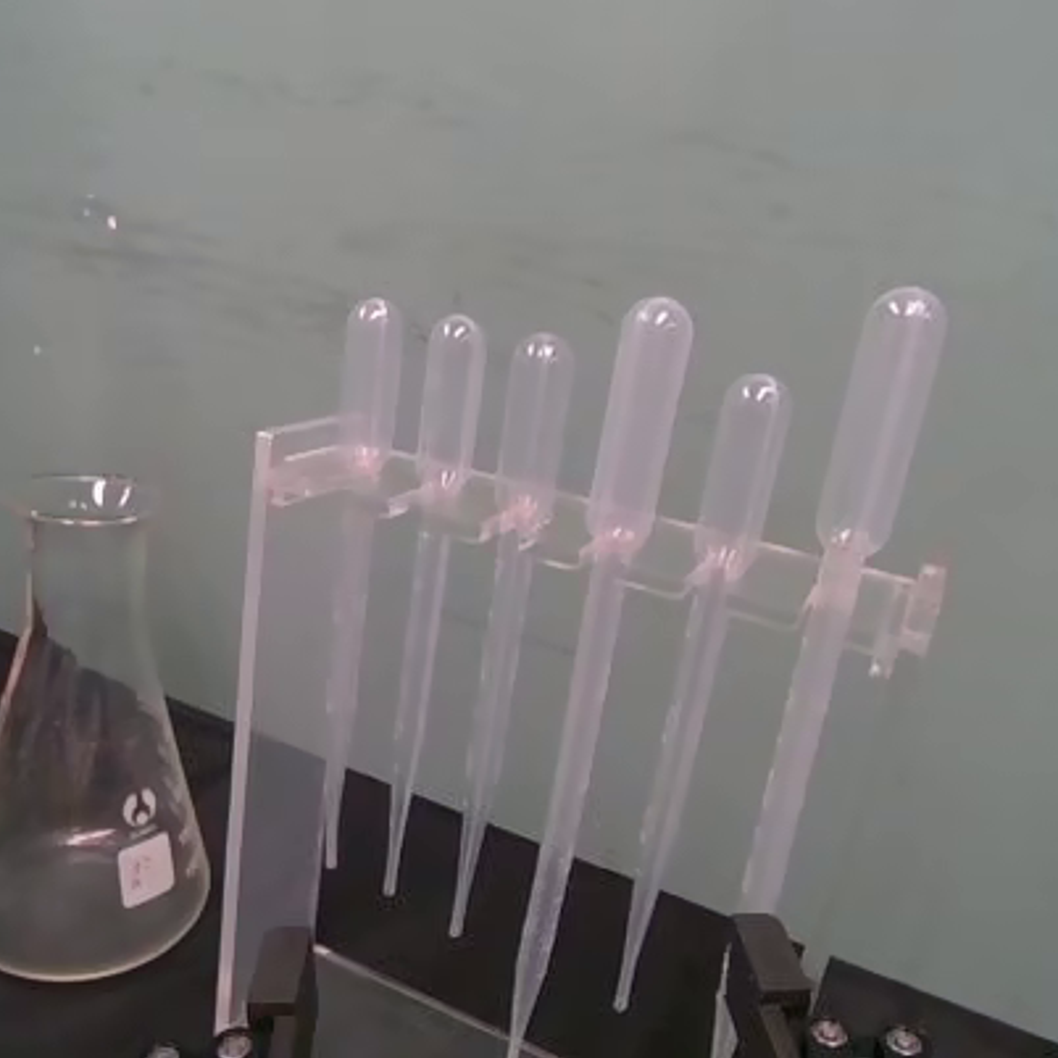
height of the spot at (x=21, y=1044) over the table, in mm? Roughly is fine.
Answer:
0 millimeters
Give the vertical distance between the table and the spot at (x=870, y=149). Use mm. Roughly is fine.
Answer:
299 millimeters
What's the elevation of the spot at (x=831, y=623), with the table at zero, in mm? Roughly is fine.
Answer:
175 millimeters
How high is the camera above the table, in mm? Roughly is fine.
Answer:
246 millimeters
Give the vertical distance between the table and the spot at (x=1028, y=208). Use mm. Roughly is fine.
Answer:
279 millimeters
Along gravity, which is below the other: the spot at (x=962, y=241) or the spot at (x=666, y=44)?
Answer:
the spot at (x=962, y=241)
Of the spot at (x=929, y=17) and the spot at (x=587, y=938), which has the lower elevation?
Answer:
the spot at (x=587, y=938)
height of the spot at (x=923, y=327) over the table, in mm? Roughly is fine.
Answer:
235 millimeters
